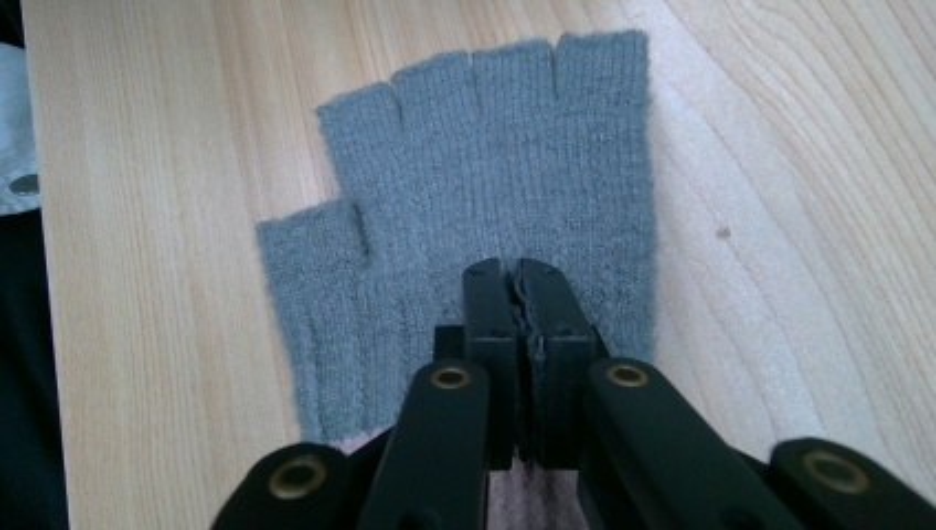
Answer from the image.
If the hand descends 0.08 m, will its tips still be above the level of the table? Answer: Nope.
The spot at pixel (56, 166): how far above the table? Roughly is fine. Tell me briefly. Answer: It's 0.00 m up.
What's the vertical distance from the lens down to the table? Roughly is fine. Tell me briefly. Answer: The camera is at 0.15 m.
